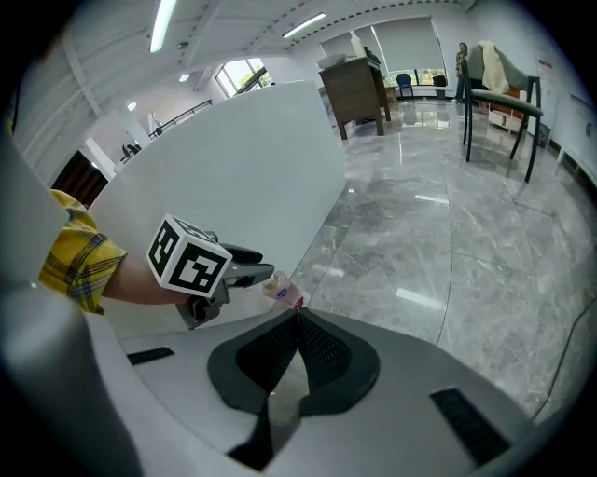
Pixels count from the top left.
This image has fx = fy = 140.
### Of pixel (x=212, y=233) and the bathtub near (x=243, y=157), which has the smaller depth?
pixel (x=212, y=233)

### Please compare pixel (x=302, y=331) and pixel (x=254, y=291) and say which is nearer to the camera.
pixel (x=302, y=331)

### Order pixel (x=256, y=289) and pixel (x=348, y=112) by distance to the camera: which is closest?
pixel (x=256, y=289)

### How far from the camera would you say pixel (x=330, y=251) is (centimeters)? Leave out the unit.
54.0

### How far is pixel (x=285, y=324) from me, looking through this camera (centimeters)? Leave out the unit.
9.3

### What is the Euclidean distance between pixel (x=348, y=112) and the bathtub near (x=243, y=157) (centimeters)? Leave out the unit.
141.3

